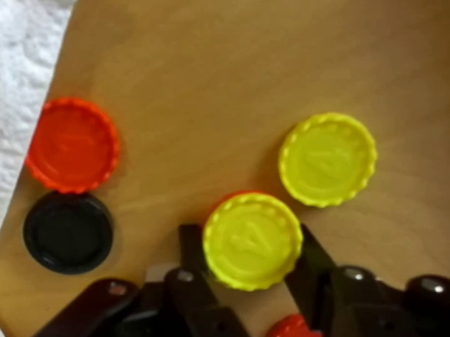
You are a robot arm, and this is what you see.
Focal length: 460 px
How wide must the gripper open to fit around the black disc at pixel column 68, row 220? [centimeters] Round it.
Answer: roughly 3 centimeters
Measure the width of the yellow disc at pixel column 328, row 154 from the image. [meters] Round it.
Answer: Around 0.03 meters across.
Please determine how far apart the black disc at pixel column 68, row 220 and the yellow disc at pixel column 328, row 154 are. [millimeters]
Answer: The distance is about 91 millimeters.
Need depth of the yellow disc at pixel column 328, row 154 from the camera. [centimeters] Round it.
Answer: It's 15 centimeters away.
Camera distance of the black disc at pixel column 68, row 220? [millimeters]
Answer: Around 161 millimeters.
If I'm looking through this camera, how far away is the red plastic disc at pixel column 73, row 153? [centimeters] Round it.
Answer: That's 15 centimeters.
